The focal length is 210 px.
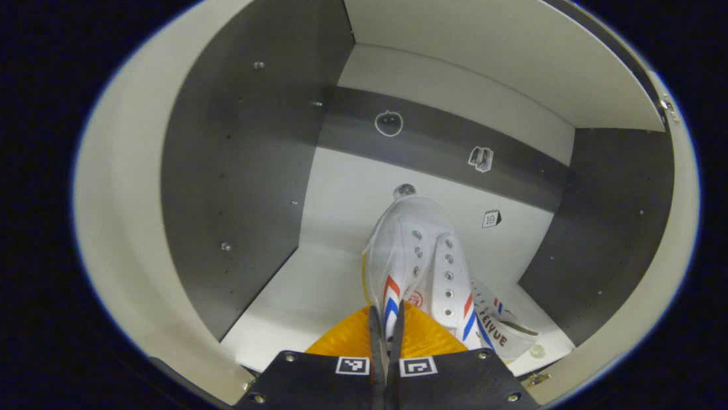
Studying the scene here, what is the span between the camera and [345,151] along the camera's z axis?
289mm

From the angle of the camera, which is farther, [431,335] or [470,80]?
[470,80]

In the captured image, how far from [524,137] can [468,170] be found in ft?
0.409

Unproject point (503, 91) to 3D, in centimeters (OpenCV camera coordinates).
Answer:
(21.6, -20.5, 23.1)

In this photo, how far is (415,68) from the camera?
241 millimetres

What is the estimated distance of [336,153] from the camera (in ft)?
0.954

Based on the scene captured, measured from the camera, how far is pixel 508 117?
0.244 m

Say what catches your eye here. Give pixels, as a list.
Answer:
- shoe cabinet (241, 178)
- white canvas sneaker (419, 264)

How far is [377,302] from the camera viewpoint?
0.123m

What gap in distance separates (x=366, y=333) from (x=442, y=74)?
0.349m

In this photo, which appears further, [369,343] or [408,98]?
[408,98]

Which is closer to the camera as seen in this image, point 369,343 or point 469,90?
point 369,343

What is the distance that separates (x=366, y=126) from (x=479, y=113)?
17.1 cm

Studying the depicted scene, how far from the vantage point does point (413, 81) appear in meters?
0.249

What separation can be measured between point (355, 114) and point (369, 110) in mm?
21

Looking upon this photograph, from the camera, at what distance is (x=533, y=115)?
235mm

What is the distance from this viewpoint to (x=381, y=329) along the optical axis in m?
0.101

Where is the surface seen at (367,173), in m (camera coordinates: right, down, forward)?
(0.005, -0.051, 0.297)
